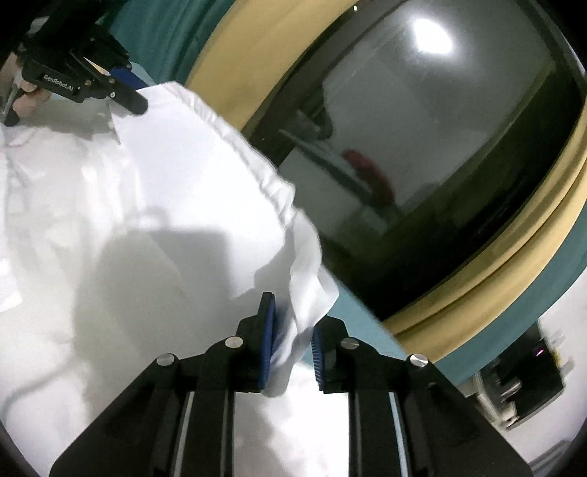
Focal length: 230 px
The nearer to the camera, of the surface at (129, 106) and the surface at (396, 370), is the surface at (396, 370).
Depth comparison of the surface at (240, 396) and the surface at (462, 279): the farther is the surface at (462, 279).
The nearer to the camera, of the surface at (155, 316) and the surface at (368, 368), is the surface at (368, 368).
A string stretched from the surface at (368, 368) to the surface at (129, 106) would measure 22.7 cm.
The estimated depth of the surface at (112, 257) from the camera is 12.5 cm.
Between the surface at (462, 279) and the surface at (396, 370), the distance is 67.5 cm.
